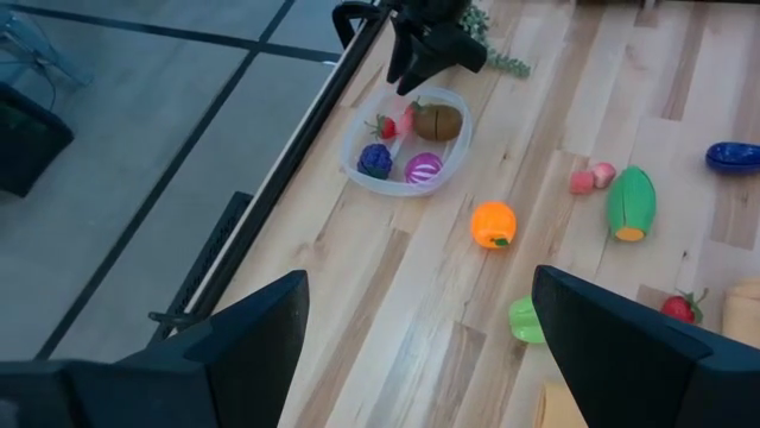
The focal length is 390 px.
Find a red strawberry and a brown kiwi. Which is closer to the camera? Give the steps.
Red strawberry: pixel (679, 307), depth ≈ 37.5 cm
Brown kiwi: pixel (436, 117), depth ≈ 52.2 cm
Comparison: 37.5 < 52.2
Closer: red strawberry
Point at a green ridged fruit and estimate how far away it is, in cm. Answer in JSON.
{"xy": [632, 201], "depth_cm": 41.6}
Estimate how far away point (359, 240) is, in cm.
53.3
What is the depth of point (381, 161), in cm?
52.3
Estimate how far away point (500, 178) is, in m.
0.516
